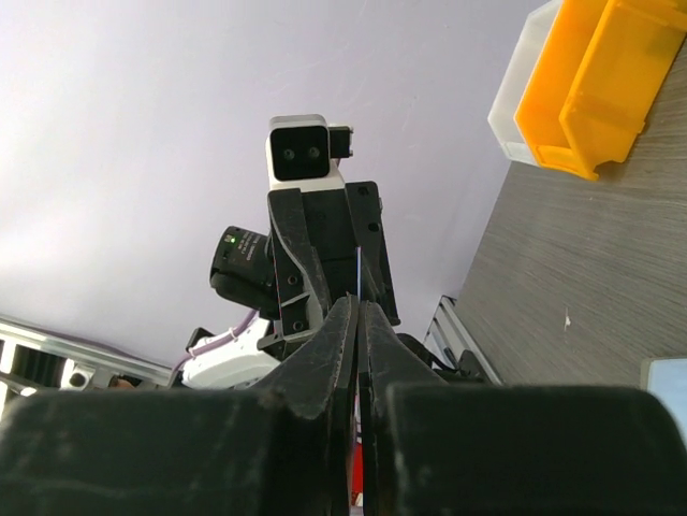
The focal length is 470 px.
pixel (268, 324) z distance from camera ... 47.3 cm
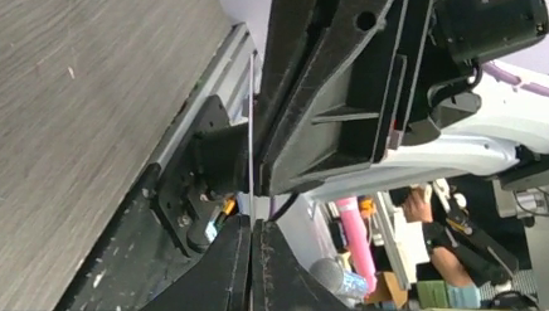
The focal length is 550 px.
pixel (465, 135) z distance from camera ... 47.9 cm
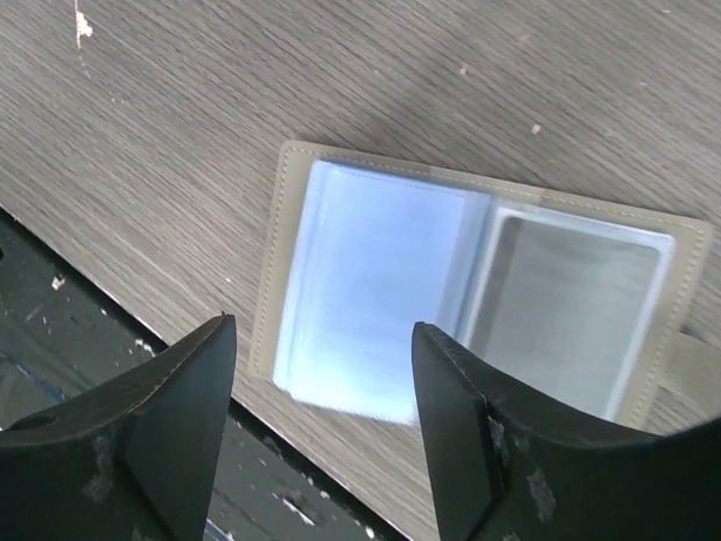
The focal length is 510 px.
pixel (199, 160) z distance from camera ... 21.8 cm
